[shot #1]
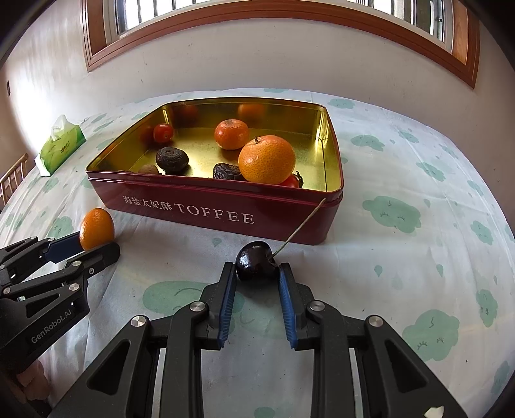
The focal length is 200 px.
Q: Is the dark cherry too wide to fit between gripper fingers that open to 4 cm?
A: No
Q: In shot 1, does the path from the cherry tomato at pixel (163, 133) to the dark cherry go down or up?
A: Down
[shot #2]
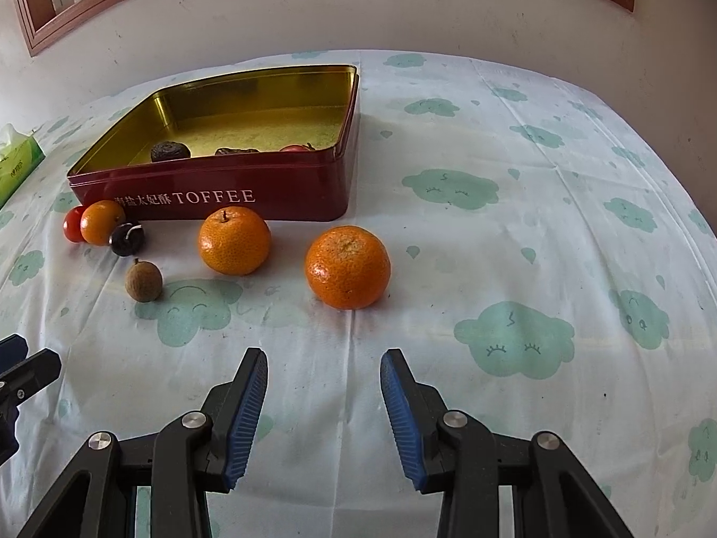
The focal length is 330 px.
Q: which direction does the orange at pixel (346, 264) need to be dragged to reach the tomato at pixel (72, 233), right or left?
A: Left
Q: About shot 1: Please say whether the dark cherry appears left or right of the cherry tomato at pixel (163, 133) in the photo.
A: Right
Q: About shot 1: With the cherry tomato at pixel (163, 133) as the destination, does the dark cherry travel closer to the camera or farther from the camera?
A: Farther
